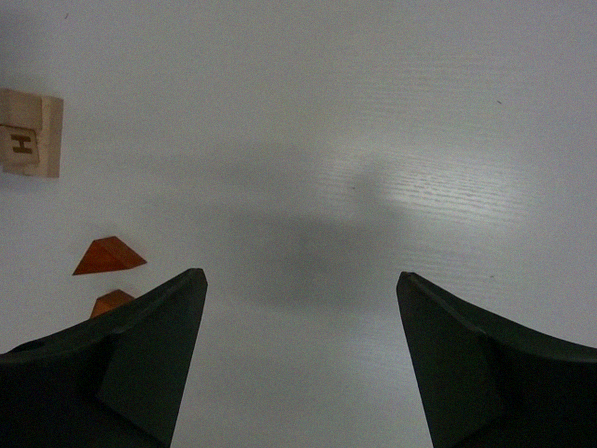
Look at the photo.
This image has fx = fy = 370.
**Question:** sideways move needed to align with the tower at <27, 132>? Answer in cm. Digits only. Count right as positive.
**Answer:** -24.2

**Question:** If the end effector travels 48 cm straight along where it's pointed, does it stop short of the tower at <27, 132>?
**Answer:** no

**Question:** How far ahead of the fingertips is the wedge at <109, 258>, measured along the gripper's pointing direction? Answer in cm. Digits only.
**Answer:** 11.0

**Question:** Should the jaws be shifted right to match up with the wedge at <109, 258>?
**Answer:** no

